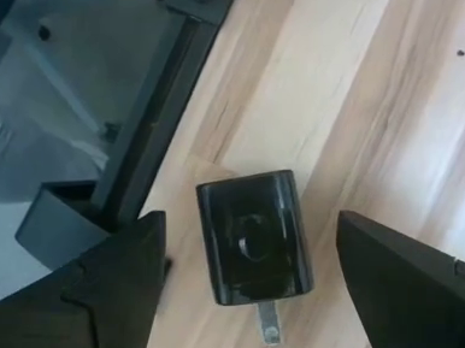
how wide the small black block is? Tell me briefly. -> Around 0.030 m across.
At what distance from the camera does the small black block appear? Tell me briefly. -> Looks like 0.117 m.
